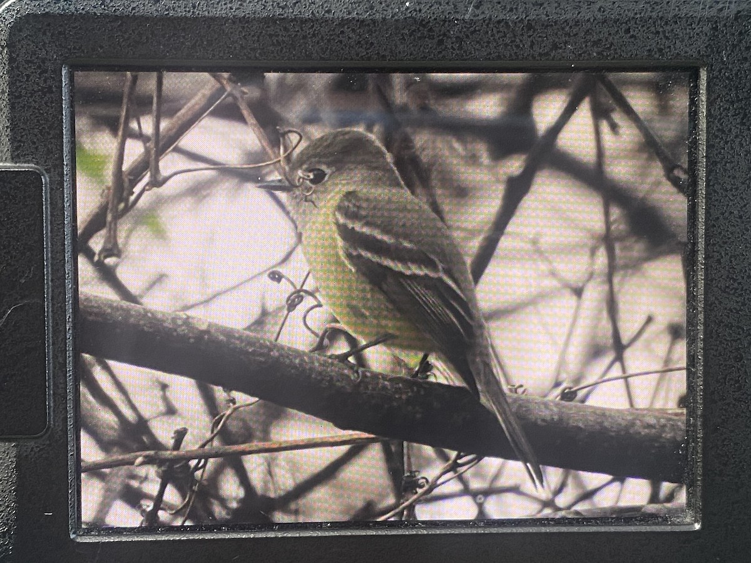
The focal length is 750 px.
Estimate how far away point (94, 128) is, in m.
0.074
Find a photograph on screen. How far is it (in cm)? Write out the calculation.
Pixel: (382, 289)
Edge pixels: (79, 303), (688, 284)
Apparent size = sqrt((688 - 79)**2 + (303 - 284)**2) = 609 px
Real size ~ 6.1 cm
Distance from the camera = focal length * real size / apparent size = 750 * 6.1 / 609 = 7.5 cm
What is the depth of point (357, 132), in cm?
7.4
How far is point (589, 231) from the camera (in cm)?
7.5
